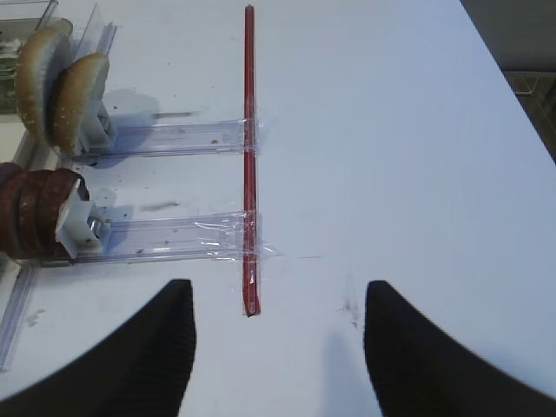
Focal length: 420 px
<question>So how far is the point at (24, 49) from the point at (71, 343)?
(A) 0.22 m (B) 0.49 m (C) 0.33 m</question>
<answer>(A) 0.22 m</answer>
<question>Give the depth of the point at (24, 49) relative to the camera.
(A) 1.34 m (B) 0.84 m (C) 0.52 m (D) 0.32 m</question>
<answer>(D) 0.32 m</answer>
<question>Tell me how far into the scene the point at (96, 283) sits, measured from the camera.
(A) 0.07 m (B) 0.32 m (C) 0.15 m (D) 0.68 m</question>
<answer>(B) 0.32 m</answer>
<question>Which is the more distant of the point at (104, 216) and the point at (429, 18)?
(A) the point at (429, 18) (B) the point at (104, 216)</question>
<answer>(A) the point at (429, 18)</answer>
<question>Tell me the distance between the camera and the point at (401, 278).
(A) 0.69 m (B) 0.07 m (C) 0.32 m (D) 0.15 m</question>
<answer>(C) 0.32 m</answer>
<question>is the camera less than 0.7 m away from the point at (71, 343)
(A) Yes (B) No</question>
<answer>(A) Yes</answer>
